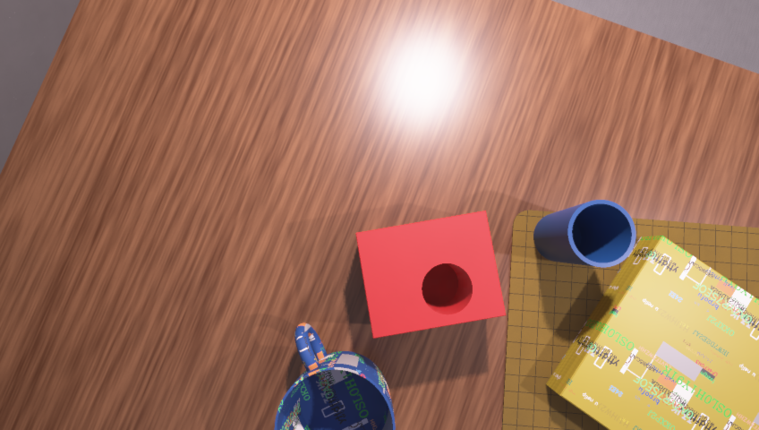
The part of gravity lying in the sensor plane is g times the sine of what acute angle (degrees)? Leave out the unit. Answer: 5
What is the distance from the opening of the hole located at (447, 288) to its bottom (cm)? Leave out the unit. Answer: 6
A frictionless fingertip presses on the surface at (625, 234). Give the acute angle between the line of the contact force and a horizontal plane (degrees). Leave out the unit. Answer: 2
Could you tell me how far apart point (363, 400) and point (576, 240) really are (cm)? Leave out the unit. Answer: 22
